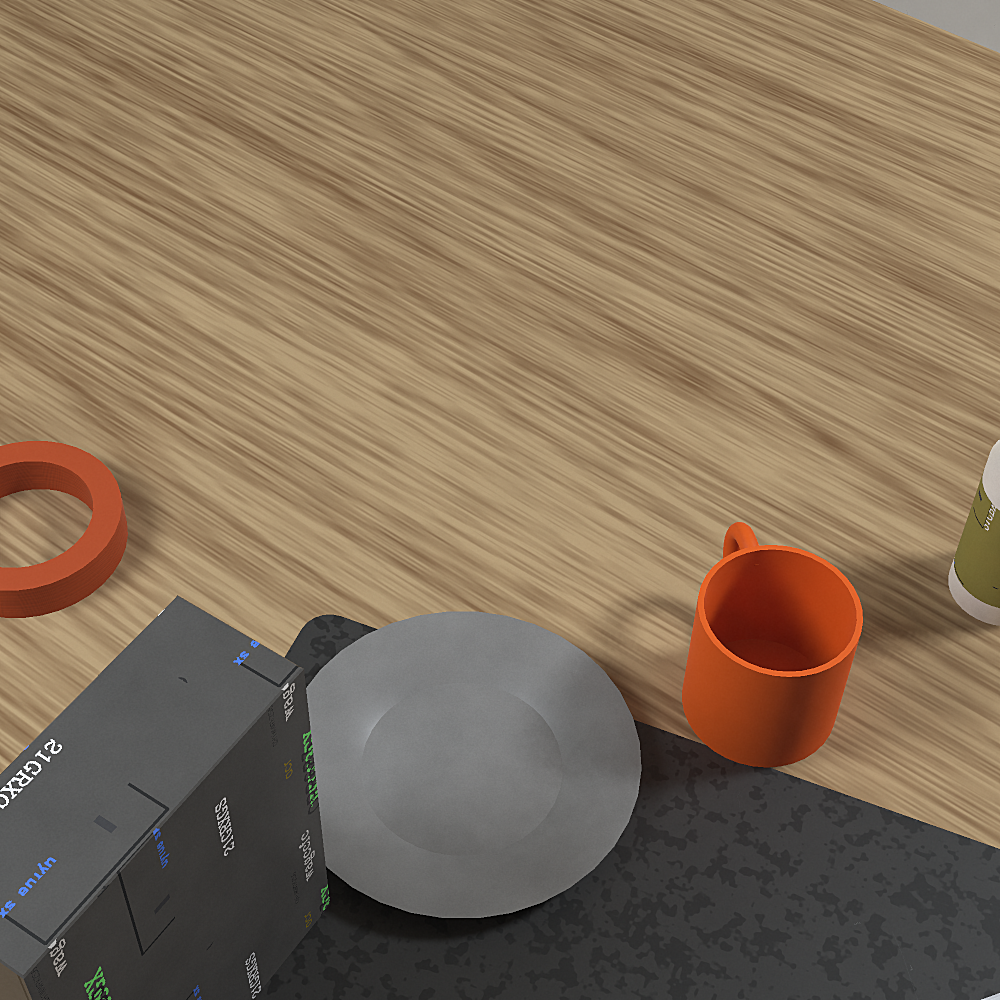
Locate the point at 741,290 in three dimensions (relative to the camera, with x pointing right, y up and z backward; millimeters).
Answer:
(154, 133, -1135)

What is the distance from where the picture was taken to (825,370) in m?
1.090

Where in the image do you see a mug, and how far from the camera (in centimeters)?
[775, 632], 94.5 centimeters

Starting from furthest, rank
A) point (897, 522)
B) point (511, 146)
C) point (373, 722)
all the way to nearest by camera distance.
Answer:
point (511, 146)
point (897, 522)
point (373, 722)

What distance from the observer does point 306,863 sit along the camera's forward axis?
0.799m

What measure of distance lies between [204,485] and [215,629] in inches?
12.55

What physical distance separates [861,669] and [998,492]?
0.119 meters

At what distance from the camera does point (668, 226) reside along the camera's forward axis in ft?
3.851

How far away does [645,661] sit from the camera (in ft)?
3.106

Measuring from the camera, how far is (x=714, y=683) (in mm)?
874

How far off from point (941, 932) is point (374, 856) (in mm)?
272

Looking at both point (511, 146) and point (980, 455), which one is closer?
point (980, 455)

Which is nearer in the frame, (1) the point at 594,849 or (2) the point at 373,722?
(1) the point at 594,849

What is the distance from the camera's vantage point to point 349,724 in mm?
906

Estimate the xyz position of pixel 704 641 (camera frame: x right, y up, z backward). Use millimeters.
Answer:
(99, -69, -865)

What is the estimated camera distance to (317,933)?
0.841 meters

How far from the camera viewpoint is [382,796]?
2.903 ft

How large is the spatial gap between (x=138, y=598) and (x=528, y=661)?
21.6 cm
